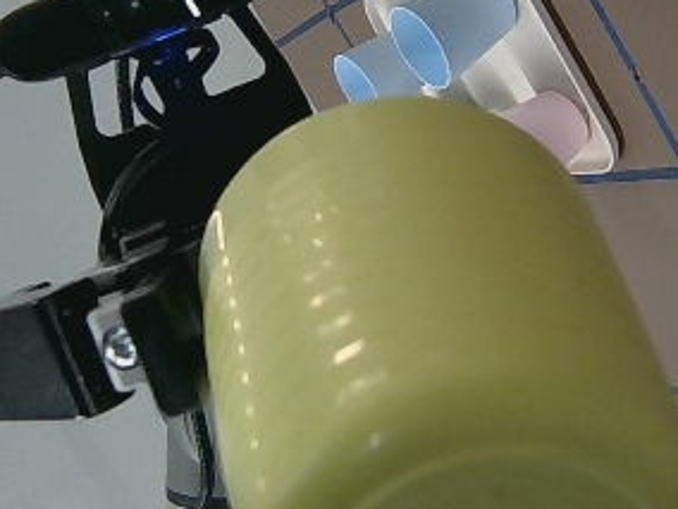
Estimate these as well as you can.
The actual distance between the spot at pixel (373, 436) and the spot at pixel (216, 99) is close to 8.3 inches.
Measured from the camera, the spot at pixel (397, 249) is 5.9 inches away.
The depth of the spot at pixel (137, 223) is 12.0 inches.
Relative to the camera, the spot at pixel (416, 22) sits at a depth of 35.0 inches.
